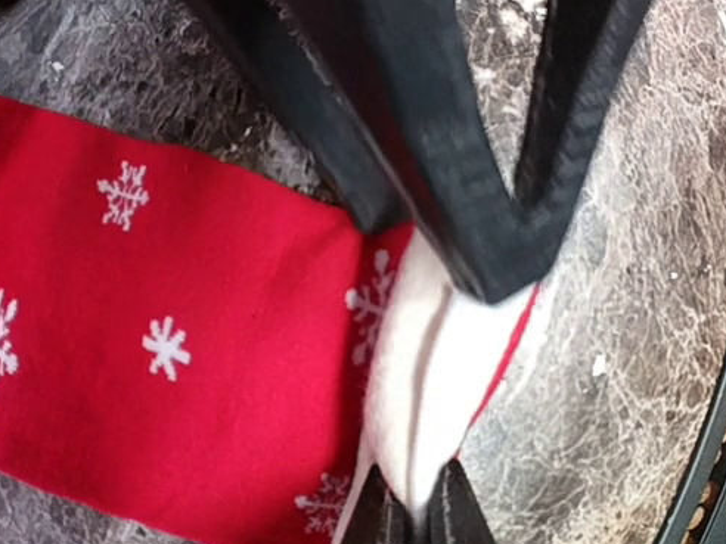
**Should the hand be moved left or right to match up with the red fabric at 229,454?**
left

